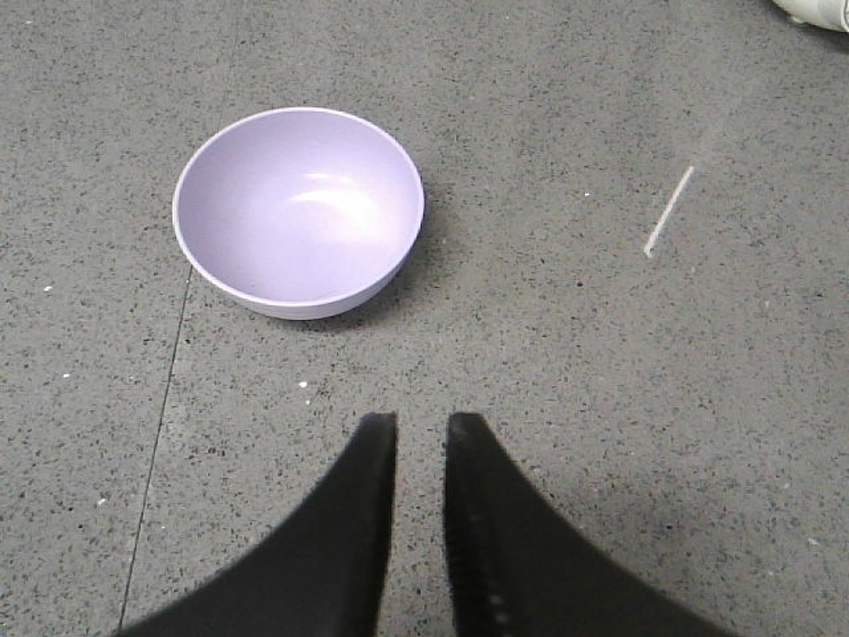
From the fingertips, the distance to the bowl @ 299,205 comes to 307 millimetres.
